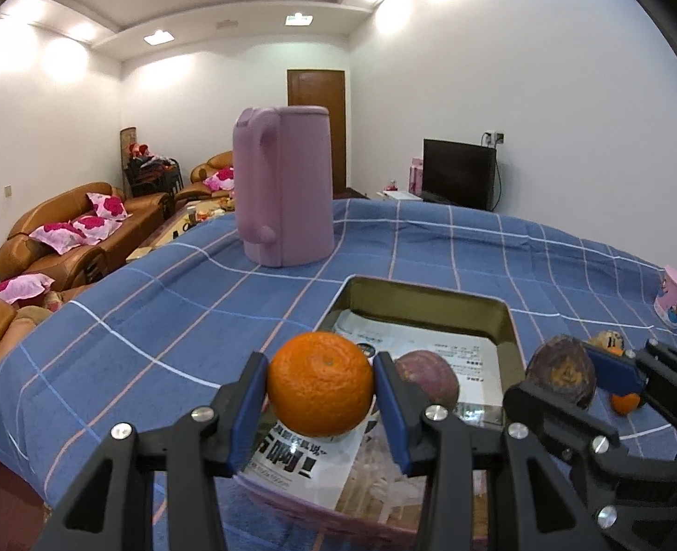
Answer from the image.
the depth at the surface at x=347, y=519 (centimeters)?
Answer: 8.0
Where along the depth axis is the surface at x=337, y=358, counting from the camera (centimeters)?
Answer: 10.7
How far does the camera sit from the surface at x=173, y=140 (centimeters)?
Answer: 331.6
